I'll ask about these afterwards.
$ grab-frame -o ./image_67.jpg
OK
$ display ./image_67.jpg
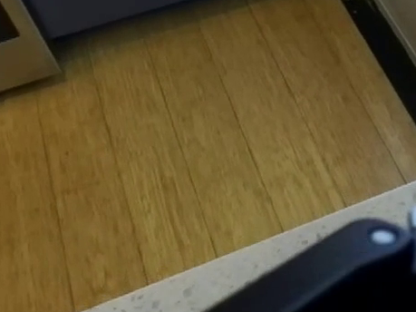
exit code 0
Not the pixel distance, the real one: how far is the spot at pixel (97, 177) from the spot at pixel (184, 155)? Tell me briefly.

Estimated: 0.18 m.

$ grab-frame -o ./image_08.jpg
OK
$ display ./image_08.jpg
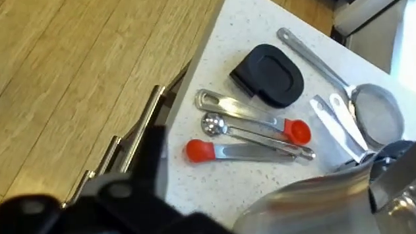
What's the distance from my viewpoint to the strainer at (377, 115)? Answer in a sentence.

Its depth is about 0.50 m.

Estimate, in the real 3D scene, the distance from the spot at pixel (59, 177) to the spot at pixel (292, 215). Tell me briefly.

~1.03 m

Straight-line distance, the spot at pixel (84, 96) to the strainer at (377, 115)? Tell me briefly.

roughly 1.00 m

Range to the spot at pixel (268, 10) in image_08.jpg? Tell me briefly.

Estimated at 0.50 m.

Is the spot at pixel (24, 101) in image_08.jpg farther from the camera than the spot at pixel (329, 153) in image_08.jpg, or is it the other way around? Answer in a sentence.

The spot at pixel (24, 101) in image_08.jpg is further away.

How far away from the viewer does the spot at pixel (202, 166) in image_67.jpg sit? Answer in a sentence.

The depth is 1.47 m.

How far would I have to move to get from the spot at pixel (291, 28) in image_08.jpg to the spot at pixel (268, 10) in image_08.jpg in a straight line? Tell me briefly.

About 0.03 m, straight-line.

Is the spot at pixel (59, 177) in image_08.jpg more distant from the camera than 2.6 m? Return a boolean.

False

